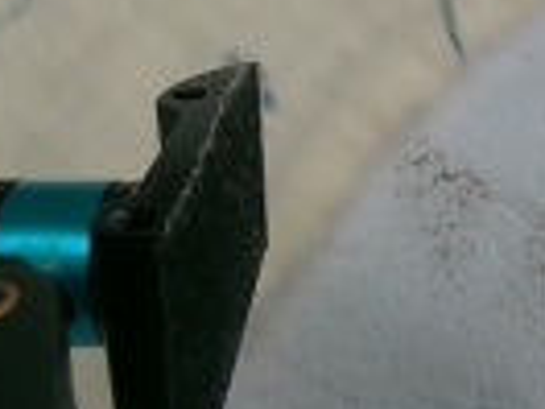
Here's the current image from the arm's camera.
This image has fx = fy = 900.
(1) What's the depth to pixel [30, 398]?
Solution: 2.3 inches.
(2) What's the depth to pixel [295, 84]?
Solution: 7.1 inches.
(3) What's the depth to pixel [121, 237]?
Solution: 2.9 inches.
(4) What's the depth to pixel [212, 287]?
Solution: 3.3 inches.
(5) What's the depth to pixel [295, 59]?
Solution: 7.2 inches.
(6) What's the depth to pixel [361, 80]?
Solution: 7.0 inches.
